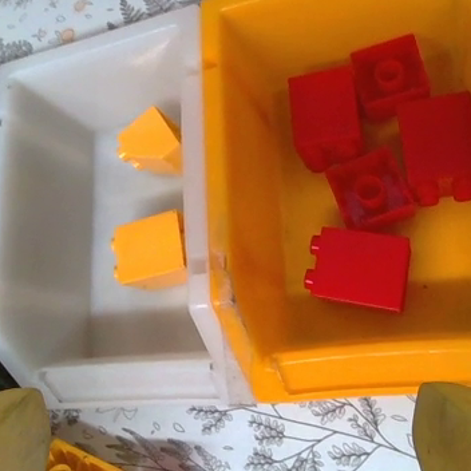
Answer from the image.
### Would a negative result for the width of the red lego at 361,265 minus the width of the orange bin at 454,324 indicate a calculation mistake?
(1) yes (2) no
2

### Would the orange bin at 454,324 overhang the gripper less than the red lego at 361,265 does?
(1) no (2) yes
1

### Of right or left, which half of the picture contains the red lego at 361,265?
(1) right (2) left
1

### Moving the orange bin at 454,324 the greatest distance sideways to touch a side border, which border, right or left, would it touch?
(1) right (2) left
2

